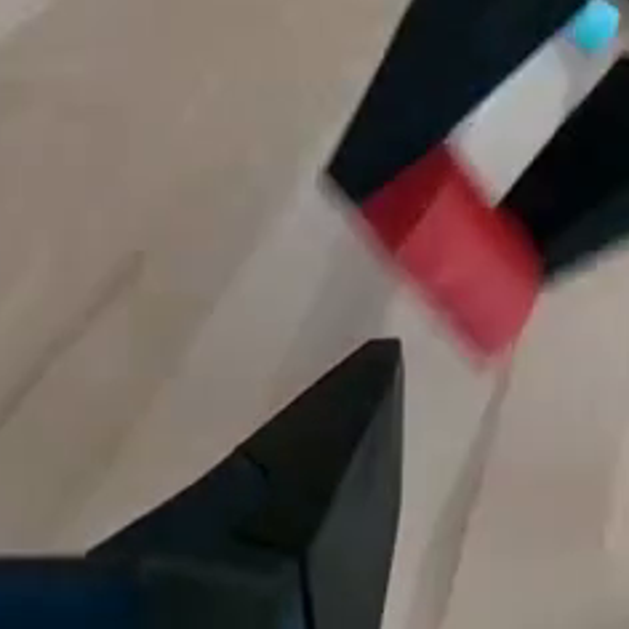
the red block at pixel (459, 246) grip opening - 0.03 metres
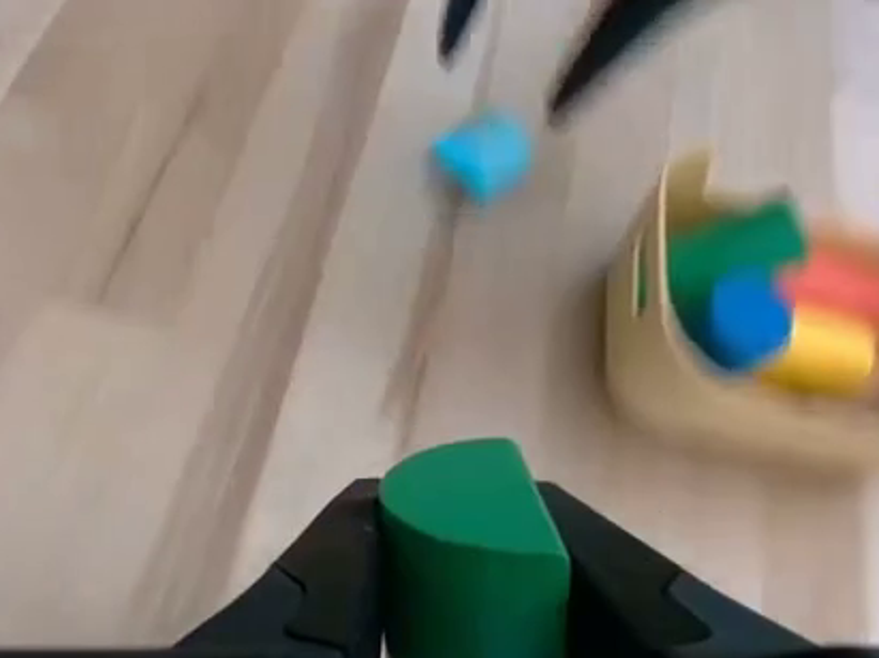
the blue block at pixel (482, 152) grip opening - 0.03 metres
